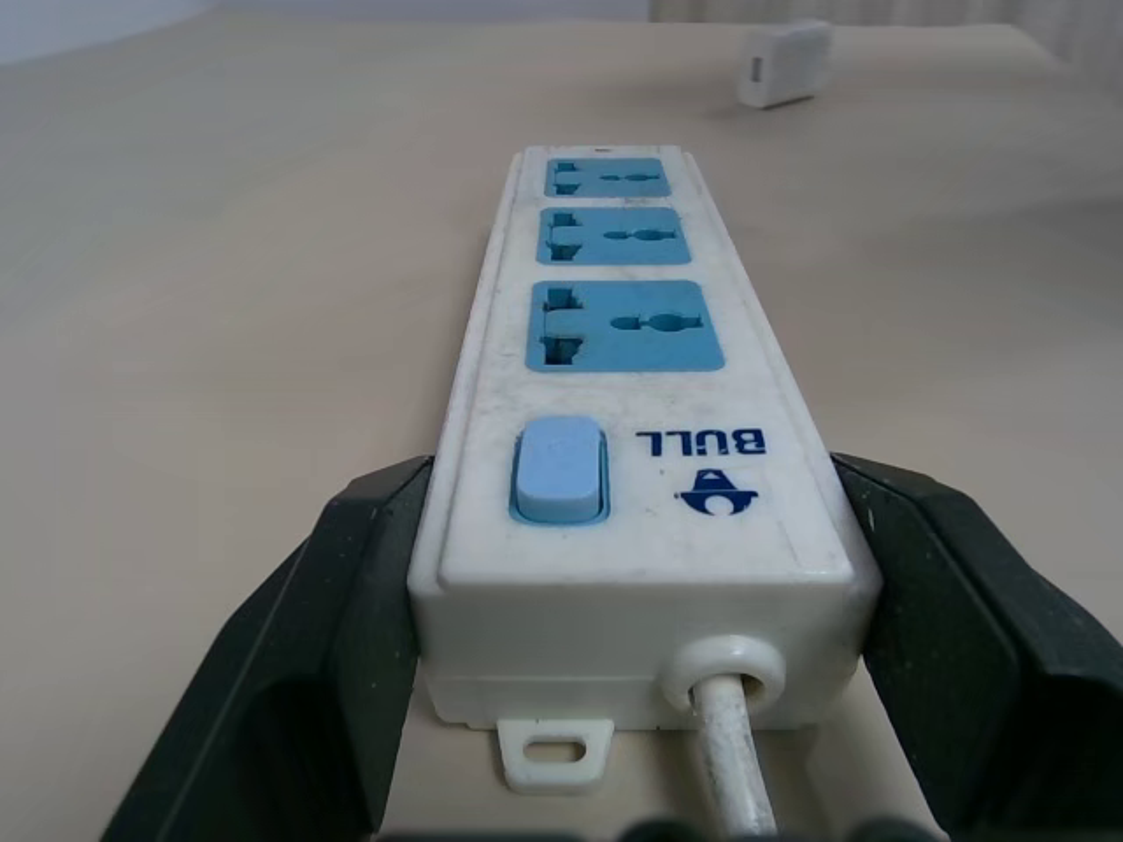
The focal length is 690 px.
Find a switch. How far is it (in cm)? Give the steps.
Position in the image: (558, 463)
Edges: (516, 470), (602, 470)
Size in pixels = 602 − 516 = 86 px
True size ≈ 1.1 cm
Depth = focal length × true size / size in pixels = 690 × 1.1 / 86 = 8.8 cm
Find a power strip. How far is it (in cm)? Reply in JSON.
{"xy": [641, 534], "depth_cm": 8.4}
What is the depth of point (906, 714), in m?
0.07
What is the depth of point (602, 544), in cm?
8.3
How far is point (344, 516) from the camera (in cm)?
7.8
